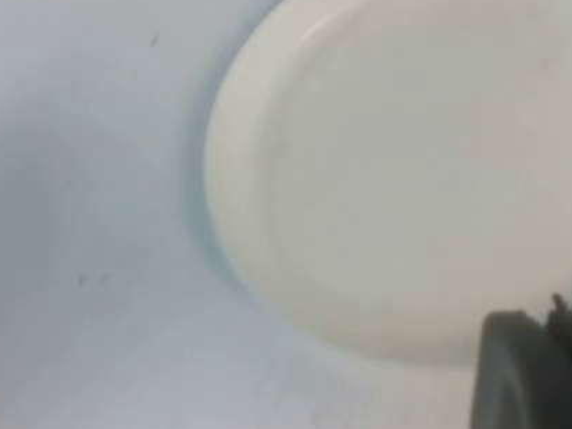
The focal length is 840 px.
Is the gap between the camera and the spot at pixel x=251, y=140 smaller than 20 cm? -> No.
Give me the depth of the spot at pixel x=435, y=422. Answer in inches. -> About 11.9 in.
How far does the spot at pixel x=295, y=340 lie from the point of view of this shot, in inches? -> About 13.0 in.
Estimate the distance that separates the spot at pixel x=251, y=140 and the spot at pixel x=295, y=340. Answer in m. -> About 0.089 m.
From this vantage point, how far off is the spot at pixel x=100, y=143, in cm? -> About 39.7 cm.
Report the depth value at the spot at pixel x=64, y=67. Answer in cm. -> About 42.4 cm.
